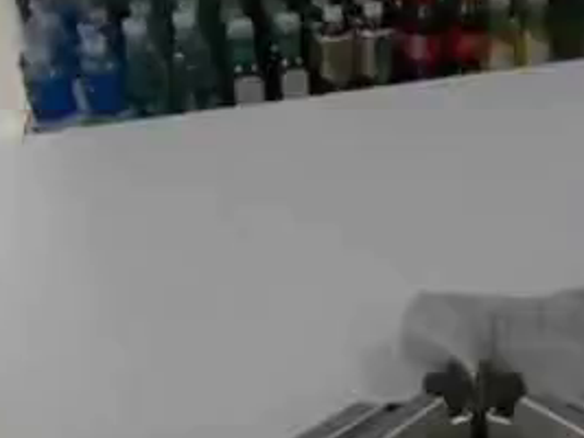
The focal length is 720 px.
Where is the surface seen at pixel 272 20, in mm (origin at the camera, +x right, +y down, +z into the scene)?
(-26, -308, 1145)

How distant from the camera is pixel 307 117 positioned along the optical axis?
0.39 m

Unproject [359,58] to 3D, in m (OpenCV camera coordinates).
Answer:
(0.113, -0.261, 1.172)

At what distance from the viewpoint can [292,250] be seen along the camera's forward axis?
29.1cm

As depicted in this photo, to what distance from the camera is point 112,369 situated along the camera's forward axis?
0.820ft

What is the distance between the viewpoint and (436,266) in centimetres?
27.3

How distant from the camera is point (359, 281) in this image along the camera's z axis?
271mm

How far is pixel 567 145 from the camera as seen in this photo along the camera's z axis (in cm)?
33.7

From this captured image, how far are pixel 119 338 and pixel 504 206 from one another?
159mm

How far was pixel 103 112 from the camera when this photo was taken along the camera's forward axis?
1.16 metres

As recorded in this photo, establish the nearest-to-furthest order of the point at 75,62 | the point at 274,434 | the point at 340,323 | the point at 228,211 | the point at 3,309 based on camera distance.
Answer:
1. the point at 274,434
2. the point at 340,323
3. the point at 3,309
4. the point at 228,211
5. the point at 75,62

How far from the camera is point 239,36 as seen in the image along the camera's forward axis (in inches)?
44.44

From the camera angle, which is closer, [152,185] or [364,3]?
[152,185]

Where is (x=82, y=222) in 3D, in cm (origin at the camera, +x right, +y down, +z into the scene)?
(-8.5, 0.1, 32.3)

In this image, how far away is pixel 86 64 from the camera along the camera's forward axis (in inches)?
43.74

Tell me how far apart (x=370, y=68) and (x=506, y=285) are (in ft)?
3.16

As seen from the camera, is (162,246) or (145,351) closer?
(145,351)

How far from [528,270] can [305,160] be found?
127 mm

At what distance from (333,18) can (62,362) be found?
0.96 m

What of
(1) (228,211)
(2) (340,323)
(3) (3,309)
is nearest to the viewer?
(2) (340,323)

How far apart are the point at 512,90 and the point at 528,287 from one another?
17.0 centimetres

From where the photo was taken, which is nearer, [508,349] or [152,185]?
[508,349]

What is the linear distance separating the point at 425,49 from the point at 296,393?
1026 mm
